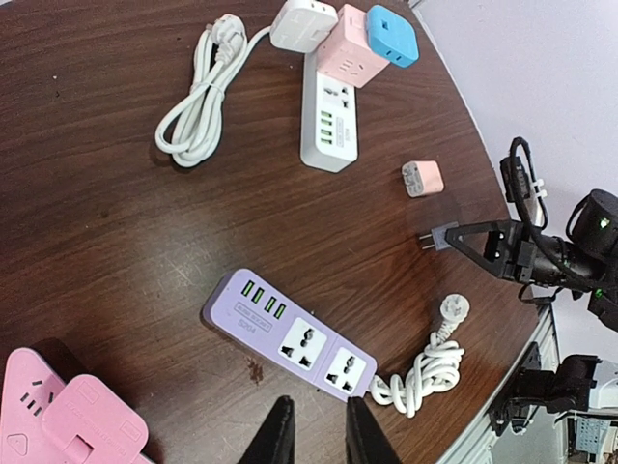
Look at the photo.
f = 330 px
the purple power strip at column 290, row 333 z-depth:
9.8 inches
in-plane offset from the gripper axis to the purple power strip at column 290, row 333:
0.9 inches left, 3.2 inches down
